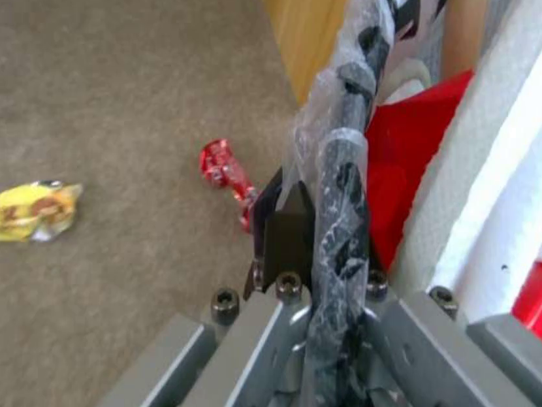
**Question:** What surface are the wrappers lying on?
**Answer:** They are lying on a plain brownish-grey surface that looks like carpet.

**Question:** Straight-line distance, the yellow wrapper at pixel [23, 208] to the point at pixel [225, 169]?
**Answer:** 24.6 centimeters

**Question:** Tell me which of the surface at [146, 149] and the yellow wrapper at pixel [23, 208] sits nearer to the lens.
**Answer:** The yellow wrapper at pixel [23, 208]

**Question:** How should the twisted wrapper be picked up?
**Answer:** Pinch it gently around the middle.

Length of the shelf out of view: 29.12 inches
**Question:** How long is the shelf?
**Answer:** 29.12 inches

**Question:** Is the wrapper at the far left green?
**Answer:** No, it's mostly yellow.

